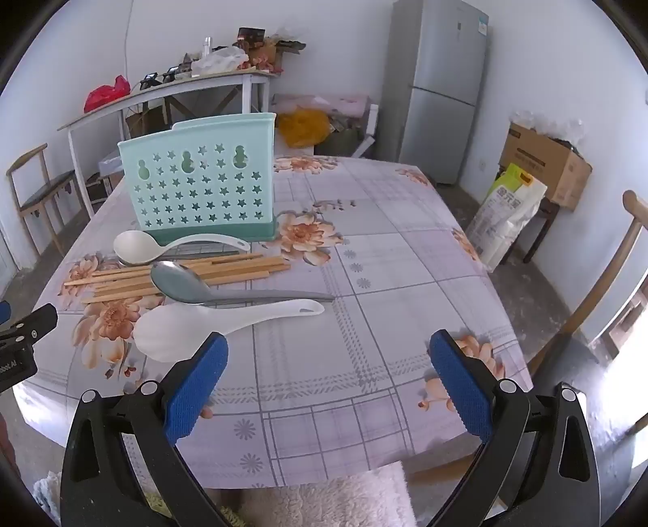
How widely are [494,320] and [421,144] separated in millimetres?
1717

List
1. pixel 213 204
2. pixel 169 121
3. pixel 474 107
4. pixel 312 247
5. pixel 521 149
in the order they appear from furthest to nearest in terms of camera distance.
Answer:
pixel 169 121, pixel 474 107, pixel 521 149, pixel 312 247, pixel 213 204

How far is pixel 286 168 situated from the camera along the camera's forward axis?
0.479 meters

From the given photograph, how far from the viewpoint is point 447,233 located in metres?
0.350

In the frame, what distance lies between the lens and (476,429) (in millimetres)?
57

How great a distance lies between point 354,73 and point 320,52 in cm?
35.3

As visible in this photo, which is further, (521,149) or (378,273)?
(521,149)

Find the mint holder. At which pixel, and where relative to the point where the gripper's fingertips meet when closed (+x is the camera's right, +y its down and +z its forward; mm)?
(203, 182), offset (-137, -126, 100)

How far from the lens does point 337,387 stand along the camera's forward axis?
166mm

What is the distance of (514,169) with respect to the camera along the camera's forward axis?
91.0 cm

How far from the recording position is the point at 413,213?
38.8cm

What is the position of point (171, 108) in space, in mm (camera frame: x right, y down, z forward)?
(-1394, -1372, 1508)

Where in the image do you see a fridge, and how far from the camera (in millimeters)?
(440,89), 1287 millimeters

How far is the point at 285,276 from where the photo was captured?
25.0 centimetres

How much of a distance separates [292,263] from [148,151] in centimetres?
20.6

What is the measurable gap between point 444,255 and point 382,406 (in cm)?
21.9

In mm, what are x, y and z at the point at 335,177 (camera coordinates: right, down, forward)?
(8, -174, 466)

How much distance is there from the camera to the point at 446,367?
8.6cm

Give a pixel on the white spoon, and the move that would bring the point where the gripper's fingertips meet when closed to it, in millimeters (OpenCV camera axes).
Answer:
(211, 320), offset (-106, 10, 67)

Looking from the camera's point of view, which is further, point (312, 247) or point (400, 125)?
point (400, 125)

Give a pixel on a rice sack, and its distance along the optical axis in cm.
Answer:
[506, 215], 91.0 cm
